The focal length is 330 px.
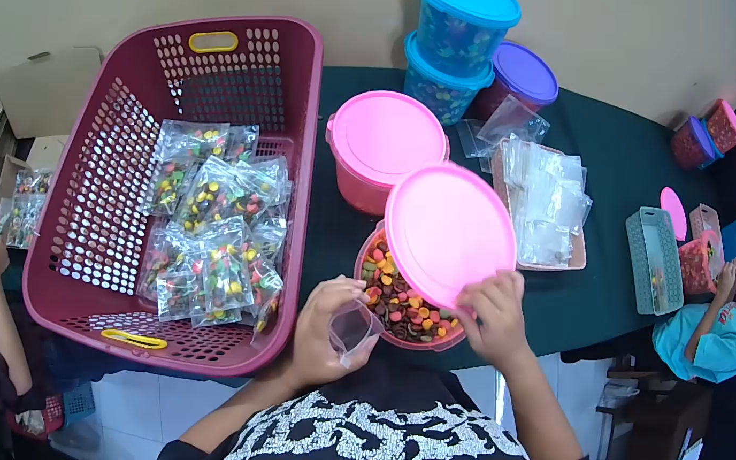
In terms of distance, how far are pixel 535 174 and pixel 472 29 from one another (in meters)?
0.358

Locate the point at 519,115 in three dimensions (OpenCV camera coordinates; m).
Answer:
(0.394, -0.292, 0.744)

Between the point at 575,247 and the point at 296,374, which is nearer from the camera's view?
the point at 296,374

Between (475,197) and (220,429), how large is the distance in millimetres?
477

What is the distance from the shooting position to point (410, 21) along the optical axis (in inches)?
27.09

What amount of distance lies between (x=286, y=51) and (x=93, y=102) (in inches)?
15.04

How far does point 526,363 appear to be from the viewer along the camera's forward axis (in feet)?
1.163

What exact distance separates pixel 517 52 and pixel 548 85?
11.9 centimetres

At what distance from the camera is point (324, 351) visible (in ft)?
1.050

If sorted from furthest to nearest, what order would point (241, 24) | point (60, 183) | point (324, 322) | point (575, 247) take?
point (575, 247), point (241, 24), point (60, 183), point (324, 322)

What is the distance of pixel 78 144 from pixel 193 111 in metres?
0.311

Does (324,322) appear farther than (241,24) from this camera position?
No

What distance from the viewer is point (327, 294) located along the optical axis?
0.321 metres

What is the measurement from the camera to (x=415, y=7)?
0.650 meters

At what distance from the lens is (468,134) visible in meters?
0.828

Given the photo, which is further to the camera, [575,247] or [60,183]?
[575,247]

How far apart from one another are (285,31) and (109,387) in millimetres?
1850

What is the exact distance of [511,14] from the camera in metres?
0.500

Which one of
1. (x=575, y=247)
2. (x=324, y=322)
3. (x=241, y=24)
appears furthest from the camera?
(x=575, y=247)

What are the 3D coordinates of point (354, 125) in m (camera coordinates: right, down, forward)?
(-0.022, -0.192, 0.582)

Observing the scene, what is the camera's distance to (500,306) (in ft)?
1.144

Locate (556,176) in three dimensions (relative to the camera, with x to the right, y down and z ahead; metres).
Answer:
(0.467, -0.131, 0.706)

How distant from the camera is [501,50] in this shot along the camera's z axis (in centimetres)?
71.9
